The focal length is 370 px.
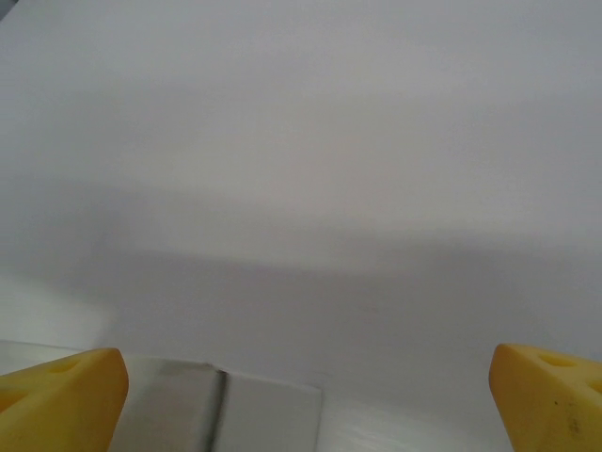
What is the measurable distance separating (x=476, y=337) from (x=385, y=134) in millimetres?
136

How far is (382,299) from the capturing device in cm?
19.3

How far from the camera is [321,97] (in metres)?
0.276

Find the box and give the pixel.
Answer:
(263,415)

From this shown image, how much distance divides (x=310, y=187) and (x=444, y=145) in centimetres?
8.7

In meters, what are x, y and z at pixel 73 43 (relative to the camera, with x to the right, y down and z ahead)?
(-0.276, -0.218, 0.437)

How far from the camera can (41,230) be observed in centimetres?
29.5

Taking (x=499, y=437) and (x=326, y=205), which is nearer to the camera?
(x=499, y=437)

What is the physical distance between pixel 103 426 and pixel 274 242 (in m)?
0.150

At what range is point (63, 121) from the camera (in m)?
0.363

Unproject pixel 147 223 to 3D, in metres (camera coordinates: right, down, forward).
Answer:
(-0.113, -0.001, 0.266)

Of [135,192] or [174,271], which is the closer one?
[174,271]

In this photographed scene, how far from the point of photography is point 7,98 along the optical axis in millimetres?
419

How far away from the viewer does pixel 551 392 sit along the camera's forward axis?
7.2cm

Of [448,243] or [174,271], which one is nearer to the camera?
[448,243]

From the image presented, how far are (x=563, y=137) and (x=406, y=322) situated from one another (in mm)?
139

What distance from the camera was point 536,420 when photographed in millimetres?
77

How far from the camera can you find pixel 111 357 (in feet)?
0.290
